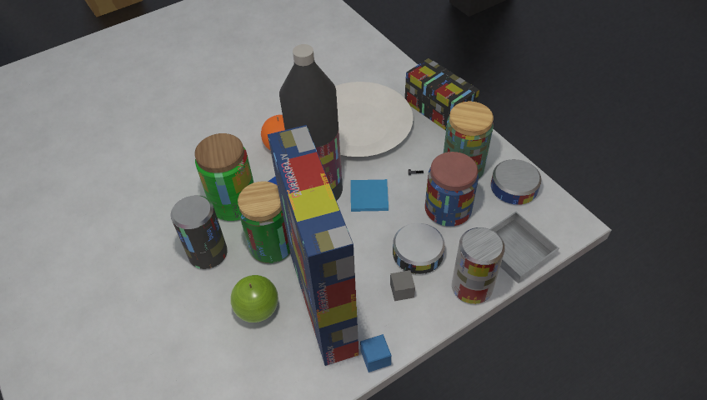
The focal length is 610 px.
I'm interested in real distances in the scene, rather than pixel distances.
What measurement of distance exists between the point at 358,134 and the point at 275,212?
336mm

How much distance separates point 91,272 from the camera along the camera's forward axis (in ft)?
3.327

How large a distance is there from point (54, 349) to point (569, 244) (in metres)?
0.840

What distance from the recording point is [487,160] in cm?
114.7

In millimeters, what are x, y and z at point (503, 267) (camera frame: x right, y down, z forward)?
(245, 111, 992)

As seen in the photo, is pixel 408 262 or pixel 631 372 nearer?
pixel 408 262

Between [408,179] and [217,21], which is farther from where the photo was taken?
[217,21]

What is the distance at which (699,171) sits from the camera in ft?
7.013

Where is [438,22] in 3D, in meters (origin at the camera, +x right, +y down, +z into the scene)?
(0.381, -0.797, 2.729)

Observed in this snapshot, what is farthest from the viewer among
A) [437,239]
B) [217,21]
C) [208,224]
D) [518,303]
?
[518,303]

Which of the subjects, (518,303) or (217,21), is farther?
(518,303)

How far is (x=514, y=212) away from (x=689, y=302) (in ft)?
3.621

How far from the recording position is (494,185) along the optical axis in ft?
3.528

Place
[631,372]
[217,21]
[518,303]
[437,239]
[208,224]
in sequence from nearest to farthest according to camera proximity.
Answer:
[208,224]
[437,239]
[217,21]
[631,372]
[518,303]

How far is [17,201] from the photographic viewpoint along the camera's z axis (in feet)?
3.661

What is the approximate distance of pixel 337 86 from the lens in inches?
49.51

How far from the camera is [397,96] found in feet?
4.055

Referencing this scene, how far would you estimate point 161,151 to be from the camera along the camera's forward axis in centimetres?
118.6

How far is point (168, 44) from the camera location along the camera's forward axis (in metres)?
1.400

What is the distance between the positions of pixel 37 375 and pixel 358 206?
0.566 metres

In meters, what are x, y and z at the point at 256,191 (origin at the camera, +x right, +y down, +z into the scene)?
(-0.151, -0.014, 0.942)

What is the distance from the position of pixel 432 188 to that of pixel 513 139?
1361 mm

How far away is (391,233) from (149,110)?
1.928 ft
